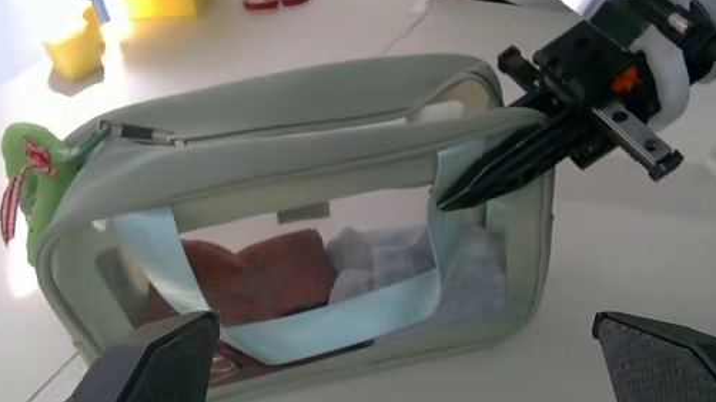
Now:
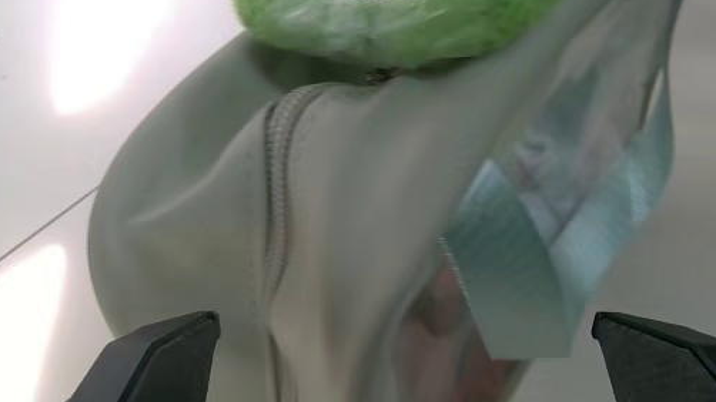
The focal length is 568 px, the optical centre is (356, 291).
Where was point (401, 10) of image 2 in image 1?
moved
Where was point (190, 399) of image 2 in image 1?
on the gripper
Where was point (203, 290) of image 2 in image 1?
out of view
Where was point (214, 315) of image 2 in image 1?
on the gripper
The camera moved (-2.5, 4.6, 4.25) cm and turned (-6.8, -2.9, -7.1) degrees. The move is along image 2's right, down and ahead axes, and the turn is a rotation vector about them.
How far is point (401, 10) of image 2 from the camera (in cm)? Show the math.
Same point in image 1: it moved, so can't triangulate
Estimated depth ≈ 10.9 cm
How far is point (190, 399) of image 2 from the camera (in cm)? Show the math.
Same point in image 1: it moves with the camera, so can't triangulate
Estimated depth ≈ 8.9 cm
